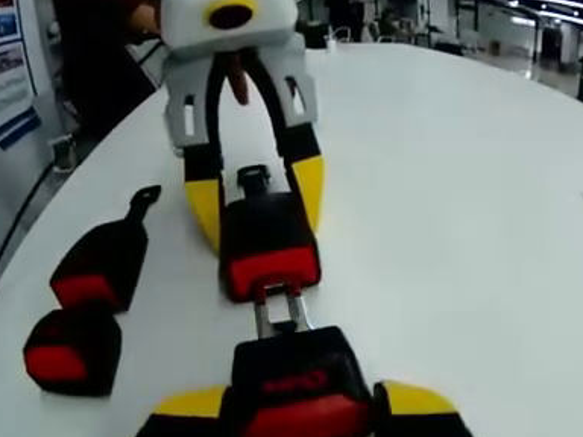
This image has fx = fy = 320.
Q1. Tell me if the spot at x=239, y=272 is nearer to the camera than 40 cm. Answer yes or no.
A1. Yes.

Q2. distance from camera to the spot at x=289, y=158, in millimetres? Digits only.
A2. 193

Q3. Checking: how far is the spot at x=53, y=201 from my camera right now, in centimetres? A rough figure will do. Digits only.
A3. 32

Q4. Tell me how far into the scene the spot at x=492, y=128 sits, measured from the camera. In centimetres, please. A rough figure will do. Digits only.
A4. 37

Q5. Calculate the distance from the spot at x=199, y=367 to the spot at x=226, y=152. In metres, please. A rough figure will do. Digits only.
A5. 0.26

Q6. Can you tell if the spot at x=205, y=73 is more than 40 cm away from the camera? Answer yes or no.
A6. No.

